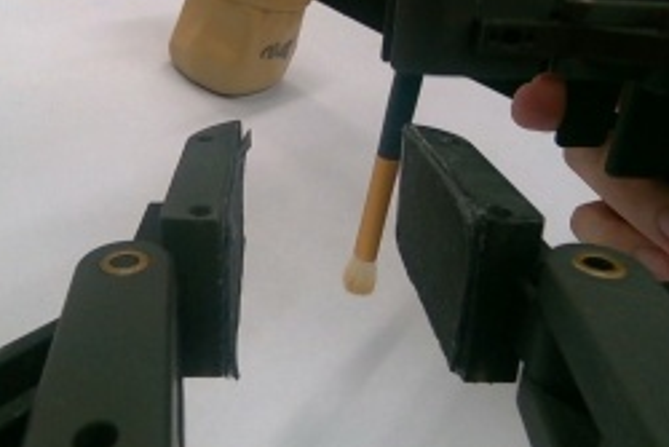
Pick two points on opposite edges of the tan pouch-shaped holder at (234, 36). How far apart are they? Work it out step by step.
Real span ≈ 7.2 cm
Edges: (186, 2), (295, 39)
Span in the image = sqrt((295 - 186)^2 + (39 - 2)^2) = 115 px
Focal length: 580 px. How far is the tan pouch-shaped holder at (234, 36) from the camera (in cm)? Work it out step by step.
Depth = focal length * real span / span in the image = 580 * 7.2 / 115 = 36.3 cm
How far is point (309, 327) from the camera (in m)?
0.230
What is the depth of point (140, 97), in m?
0.336
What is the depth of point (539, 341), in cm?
7.2
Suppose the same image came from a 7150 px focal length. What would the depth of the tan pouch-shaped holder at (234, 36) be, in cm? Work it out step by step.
Depth = focal length * real span / span in the image = 7150 * 7.2 / 115 = 447.7 cm
